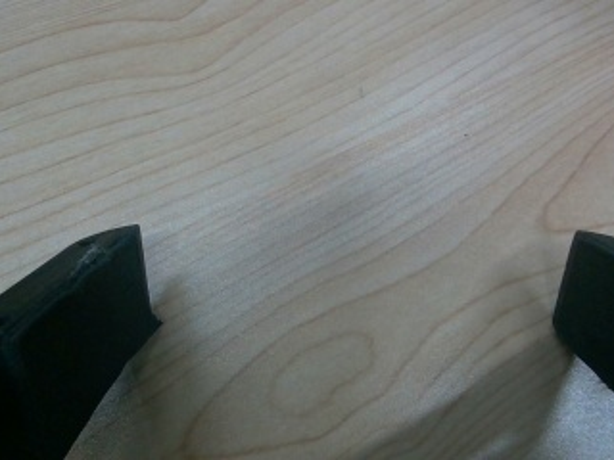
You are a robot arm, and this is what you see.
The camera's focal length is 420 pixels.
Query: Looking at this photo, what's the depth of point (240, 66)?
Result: Approximately 0.128 m
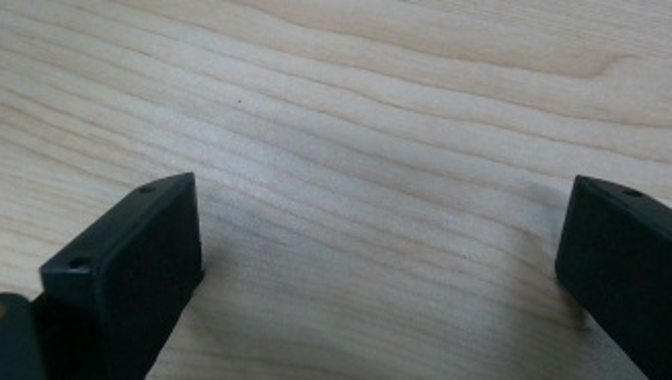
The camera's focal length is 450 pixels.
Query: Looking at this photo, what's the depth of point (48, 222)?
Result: Approximately 0.106 m
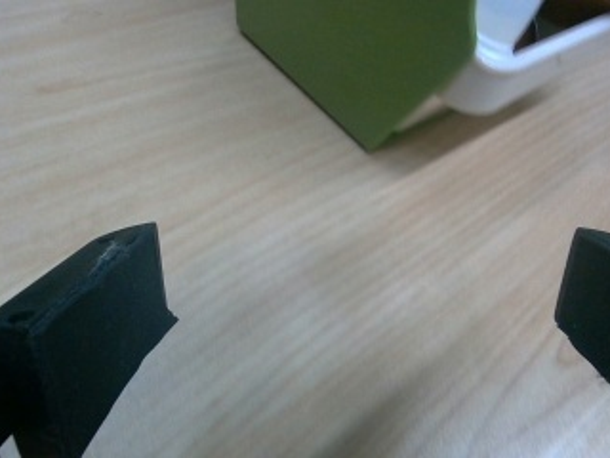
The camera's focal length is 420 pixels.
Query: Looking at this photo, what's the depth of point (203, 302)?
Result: Approximately 0.141 m
